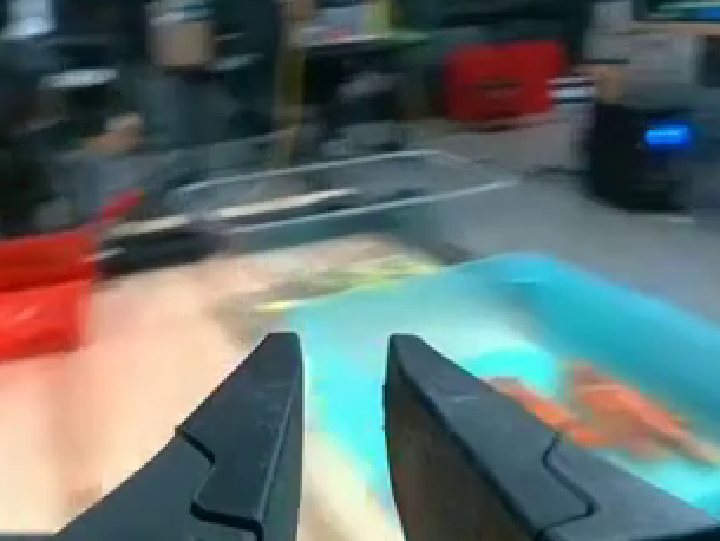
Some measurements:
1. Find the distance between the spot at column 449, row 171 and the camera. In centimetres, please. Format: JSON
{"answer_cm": 450.1}
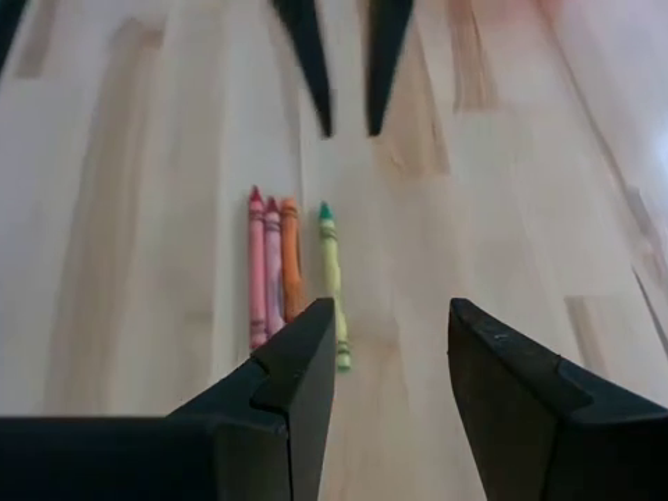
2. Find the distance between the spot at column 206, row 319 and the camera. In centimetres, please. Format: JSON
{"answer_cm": 22.2}
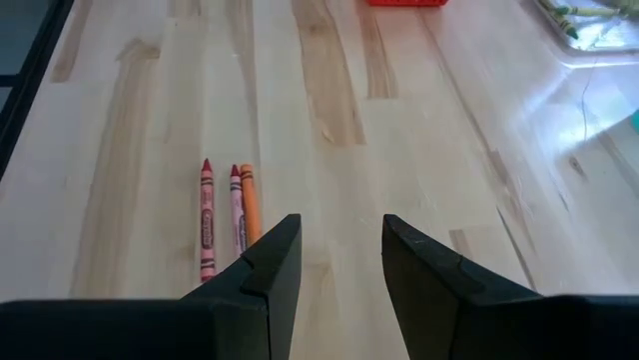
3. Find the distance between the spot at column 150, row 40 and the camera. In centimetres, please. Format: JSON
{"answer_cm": 31.3}
